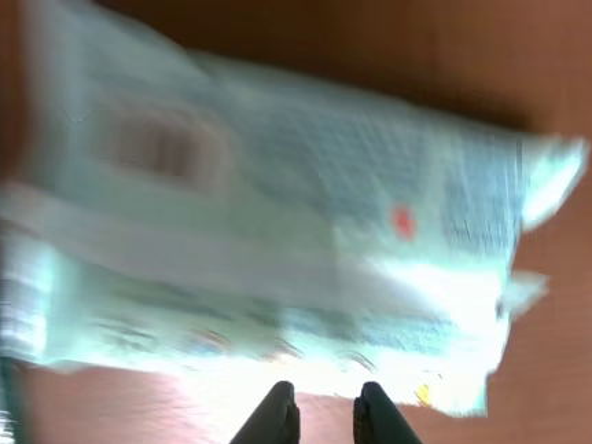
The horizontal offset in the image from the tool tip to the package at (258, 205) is 1.6 cm to the left.
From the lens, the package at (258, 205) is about 12.2 cm away.
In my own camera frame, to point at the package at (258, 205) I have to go up.
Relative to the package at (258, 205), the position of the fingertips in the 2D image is lower.
